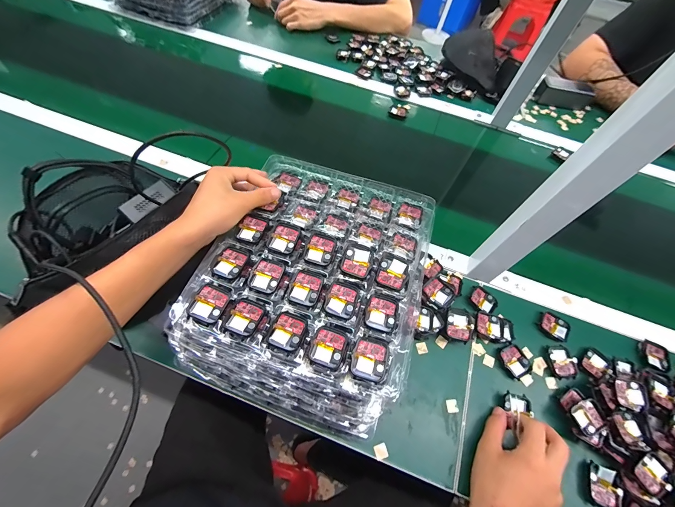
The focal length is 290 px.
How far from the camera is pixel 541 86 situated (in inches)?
30.30

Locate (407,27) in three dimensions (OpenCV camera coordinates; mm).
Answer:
(225, -722, 921)

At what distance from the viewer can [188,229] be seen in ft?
1.13

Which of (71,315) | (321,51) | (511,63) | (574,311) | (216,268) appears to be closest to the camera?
(71,315)

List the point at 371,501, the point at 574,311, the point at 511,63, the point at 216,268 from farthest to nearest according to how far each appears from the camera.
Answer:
the point at 511,63 → the point at 371,501 → the point at 574,311 → the point at 216,268

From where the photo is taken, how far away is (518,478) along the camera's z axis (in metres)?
0.32

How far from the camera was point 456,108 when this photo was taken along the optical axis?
0.73 metres

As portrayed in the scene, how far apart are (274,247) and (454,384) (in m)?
0.32

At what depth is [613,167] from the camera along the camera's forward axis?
26.9 centimetres

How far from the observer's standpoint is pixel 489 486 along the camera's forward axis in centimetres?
32.7

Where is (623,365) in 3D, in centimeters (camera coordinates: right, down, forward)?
(43.7, 17.1, 43.9)

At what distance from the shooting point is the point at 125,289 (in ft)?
1.02

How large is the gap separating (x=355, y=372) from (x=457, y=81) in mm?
798

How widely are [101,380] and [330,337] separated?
1.06 m

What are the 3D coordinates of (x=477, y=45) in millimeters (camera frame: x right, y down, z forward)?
(380, -566, 783)

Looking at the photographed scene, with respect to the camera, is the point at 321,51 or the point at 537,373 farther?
the point at 321,51

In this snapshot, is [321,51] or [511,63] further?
[321,51]

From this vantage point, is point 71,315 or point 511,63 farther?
point 511,63

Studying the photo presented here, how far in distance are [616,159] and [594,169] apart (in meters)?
0.02

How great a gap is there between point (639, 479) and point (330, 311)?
1.460 feet

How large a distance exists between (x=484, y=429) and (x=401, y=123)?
64.8 cm

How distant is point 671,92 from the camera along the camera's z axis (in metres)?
0.22

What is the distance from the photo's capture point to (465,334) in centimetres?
41.9
